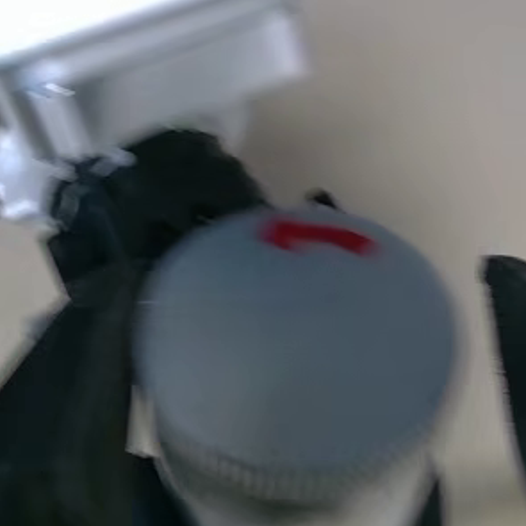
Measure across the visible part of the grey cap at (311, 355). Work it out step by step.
Actual span ≈ 4.7 cm
Endpoints: (136, 355), (453, 355)
Apparent span = 453 - 136 = 317 px
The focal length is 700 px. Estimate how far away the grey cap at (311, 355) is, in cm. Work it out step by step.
Distance from the camera = focal length · actual span / apparent span = 700 · 4.7 / 317 = 10.4 cm
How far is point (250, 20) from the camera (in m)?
0.122
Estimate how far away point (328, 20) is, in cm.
43.5
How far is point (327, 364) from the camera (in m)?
0.101
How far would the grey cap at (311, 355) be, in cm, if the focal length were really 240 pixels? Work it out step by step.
Distance from the camera = focal length · actual span / apparent span = 240 · 4.7 / 317 = 3.6 cm
